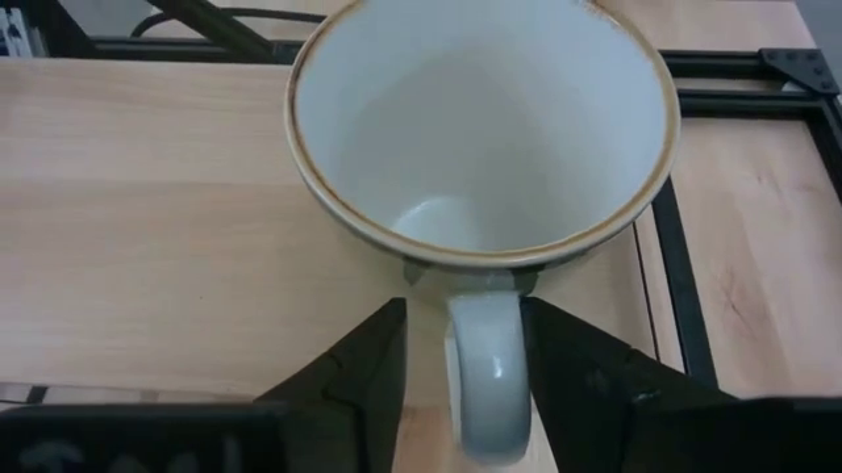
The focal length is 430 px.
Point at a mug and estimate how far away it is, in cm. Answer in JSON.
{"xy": [483, 109], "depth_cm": 16.2}
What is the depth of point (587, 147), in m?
0.147
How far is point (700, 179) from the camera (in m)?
0.406
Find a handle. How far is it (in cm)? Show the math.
Location: (495, 415)
Endpoints: (459, 380), (526, 374)
Size in the image = √((526 − 459)² + (380 − 374)²) = 67 px
Actual size ≈ 1.5 cm
Distance from the camera = focal length × actual size / size in the image = 430 × 1.5 / 67 = 9.6 cm
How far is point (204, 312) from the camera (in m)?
0.202
